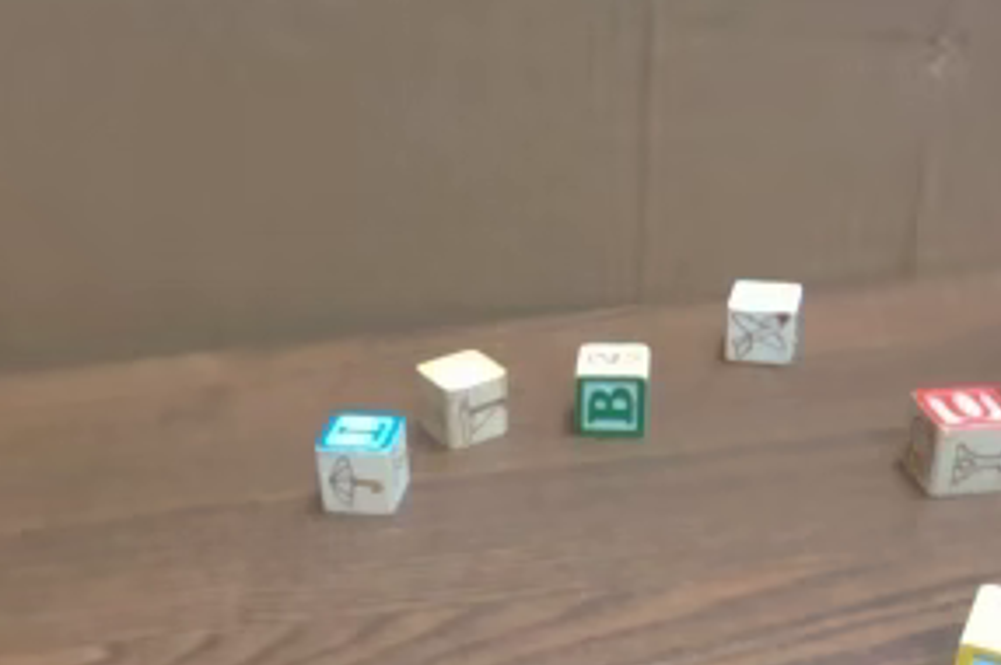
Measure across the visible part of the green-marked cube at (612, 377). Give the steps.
Real size ≈ 4.0 cm
Edges: (612, 344), (612, 435)
Apparent size = 435 - 344 = 91 px
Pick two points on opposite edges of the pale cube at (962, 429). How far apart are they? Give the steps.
Real size ≈ 4.1 cm
Edges: (962, 386), (962, 495)
Apparent size = 495 - 386 = 109 px
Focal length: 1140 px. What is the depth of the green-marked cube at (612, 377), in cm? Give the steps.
Distance = focal length · real size / apparent size = 1140 · 4.0 / 91 = 50.1 cm
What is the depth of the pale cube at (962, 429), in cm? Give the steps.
Distance = focal length · real size / apparent size = 1140 · 4.1 / 109 = 42.9 cm
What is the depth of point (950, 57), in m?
0.567
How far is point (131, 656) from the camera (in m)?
0.398
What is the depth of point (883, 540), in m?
0.412
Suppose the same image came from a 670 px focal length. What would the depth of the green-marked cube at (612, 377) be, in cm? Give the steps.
Distance = focal length · real size / apparent size = 670 · 4.0 / 91 = 29.5 cm
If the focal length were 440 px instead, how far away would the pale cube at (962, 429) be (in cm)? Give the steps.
Distance = focal length · real size / apparent size = 440 · 4.1 / 109 = 16.6 cm
